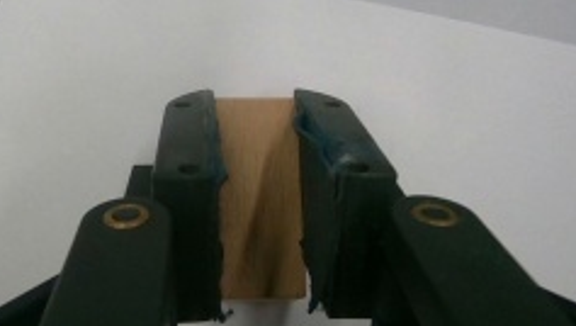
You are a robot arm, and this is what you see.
Q: The point at 71,290 vs the point at 86,32: is the first one farther from the camera? Answer yes or no.
A: no
Q: The point at 200,222 vs the point at 462,195: is the first one farther from the camera? Answer yes or no.
A: no
Q: The point at 93,263 vs the point at 523,117: is the first one farther from the camera? Answer yes or no.
A: no
Q: Give me the direct distance from the point at 76,307 to the point at 86,32. (in mm)
A: ~81 mm
